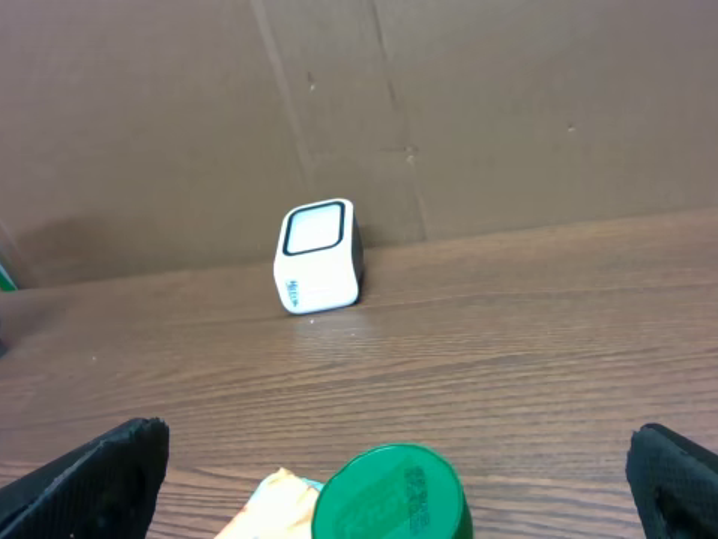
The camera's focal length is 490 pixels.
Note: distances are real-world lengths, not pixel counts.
So how far is the point at (587, 355) from the point at (72, 458)? -> 14.3 inches
Estimate how far from the lens the point at (308, 384) is. -> 17.1 inches
What depth would a depth sensor at the camera report for the point at (30, 181)? -> 32.9 inches
I need to know if the point at (72, 458) is closer than 6 inches to the camera. (Y/N) -> Y
Depth order question: does the point at (256, 273) come after the point at (587, 355) going away from the camera? (Y/N) -> Y
The point at (202, 171) is how far from the camera? -> 28.1 inches
How far apart are the point at (256, 273) and the point at (30, 181) in real space, point to point? -> 17.3 inches
Give me the range from the camera to the point at (705, 217). -> 19.6 inches
